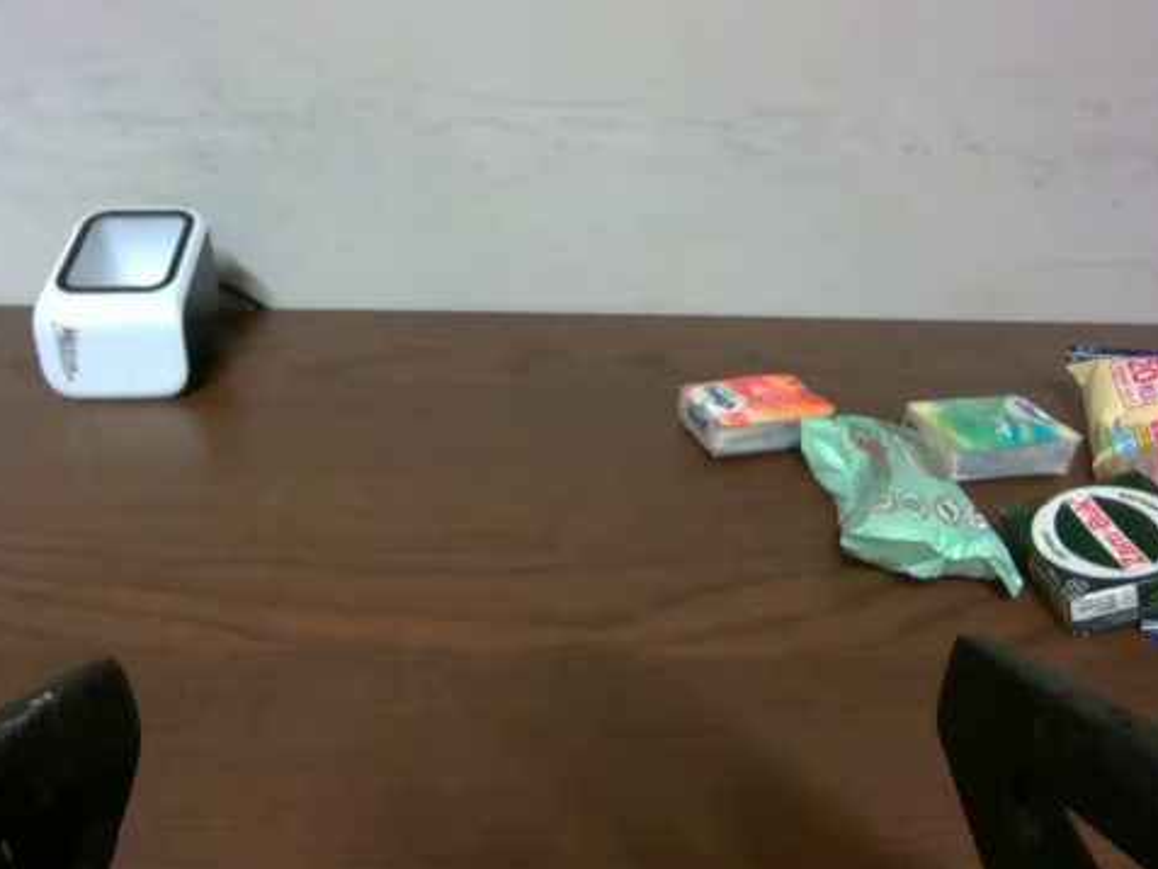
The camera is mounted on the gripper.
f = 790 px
Operator: Which one is less deep in the scene, the teal packet at pixel (996, 435) or the green pouch at pixel (906, 506)?
Robot: green pouch
Operator: The round label at pixel (1113, 547) and the orange packet at pixel (753, 411): which of them is farther from the lens?
Robot: orange packet
Operator: The orange packet at pixel (753, 411), length end to end, in cm? Digits only.
Robot: 8.5
